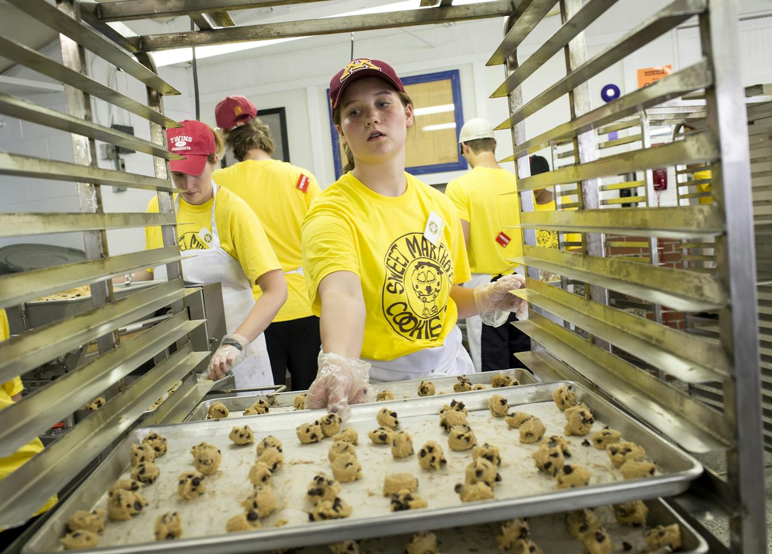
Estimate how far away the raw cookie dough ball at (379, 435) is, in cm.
106.4
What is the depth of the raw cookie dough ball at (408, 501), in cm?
81.4
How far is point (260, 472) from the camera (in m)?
0.942
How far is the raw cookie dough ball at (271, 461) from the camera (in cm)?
99.7
